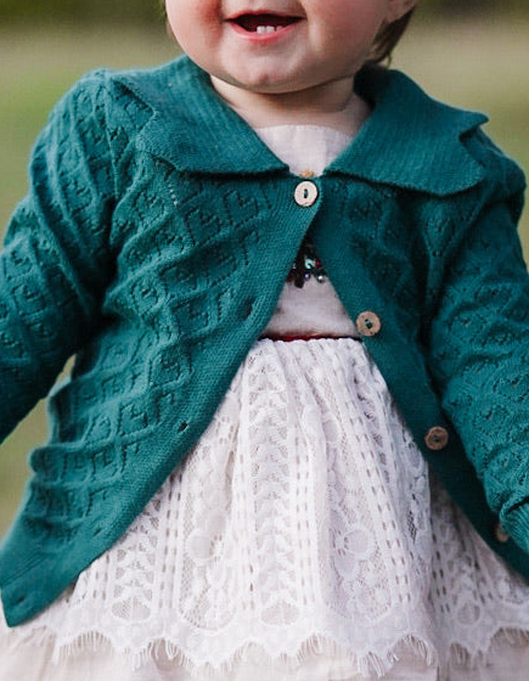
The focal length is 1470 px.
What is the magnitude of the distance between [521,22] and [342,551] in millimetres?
13519

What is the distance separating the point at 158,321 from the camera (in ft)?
5.25

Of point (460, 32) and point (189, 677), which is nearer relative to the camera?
point (189, 677)

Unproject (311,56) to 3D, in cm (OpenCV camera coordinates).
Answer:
(5, -31, 158)

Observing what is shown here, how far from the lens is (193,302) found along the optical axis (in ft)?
5.21

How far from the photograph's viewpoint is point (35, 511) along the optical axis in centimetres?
169

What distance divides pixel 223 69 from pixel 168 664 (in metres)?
0.64

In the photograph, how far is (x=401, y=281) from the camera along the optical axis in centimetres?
165

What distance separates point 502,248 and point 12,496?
2512 millimetres

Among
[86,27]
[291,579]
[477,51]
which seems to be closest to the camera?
[291,579]

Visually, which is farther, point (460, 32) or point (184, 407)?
point (460, 32)

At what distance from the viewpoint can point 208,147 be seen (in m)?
1.60

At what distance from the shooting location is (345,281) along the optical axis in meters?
1.59

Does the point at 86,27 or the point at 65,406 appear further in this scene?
the point at 86,27

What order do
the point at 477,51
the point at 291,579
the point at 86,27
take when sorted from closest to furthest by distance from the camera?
the point at 291,579 → the point at 477,51 → the point at 86,27

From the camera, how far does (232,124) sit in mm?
1629

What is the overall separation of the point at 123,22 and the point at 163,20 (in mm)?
15821

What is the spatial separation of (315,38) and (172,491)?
51cm

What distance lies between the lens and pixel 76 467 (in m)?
1.65

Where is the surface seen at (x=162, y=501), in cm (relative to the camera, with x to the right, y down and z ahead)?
(-11, 17, 157)

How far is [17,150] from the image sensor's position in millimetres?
9320

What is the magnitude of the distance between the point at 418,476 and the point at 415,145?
0.37m

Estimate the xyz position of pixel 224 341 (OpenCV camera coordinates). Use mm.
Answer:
(-43, 1, 1567)
